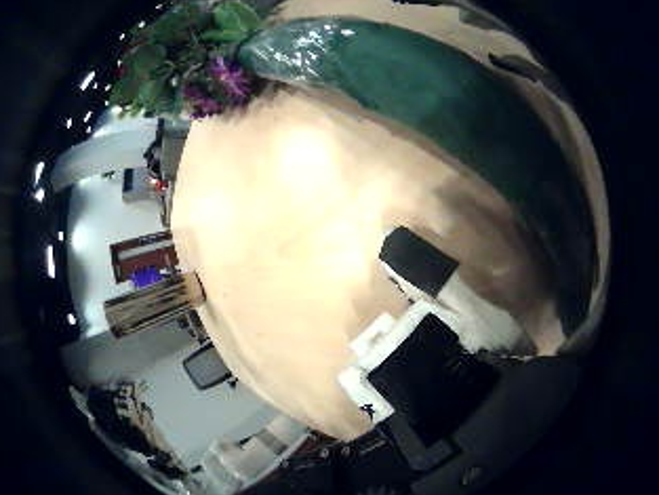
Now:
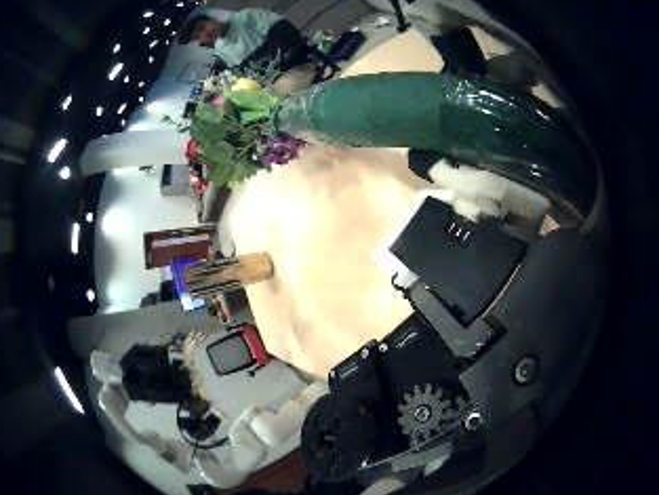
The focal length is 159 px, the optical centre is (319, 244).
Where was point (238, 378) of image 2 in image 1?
[219, 391]
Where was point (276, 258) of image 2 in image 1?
[208, 278]
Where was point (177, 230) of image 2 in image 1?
[143, 237]
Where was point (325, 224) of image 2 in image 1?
[232, 239]
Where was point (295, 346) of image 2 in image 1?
[250, 378]
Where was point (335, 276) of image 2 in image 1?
[259, 320]
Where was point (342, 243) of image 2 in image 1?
[254, 273]
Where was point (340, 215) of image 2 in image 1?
[245, 226]
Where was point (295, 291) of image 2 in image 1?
[229, 324]
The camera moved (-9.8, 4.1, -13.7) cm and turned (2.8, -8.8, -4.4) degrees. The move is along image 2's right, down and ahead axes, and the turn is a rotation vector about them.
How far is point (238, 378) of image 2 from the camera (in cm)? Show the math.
Match in image 1: (219, 391)
Lens distortion: too large to triangulate
Depth by eye ≈ 155.9 cm
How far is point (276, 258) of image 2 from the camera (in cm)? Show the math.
Match in image 1: (208, 278)
Lens distortion: too large to triangulate
Depth by eye ≈ 50.9 cm
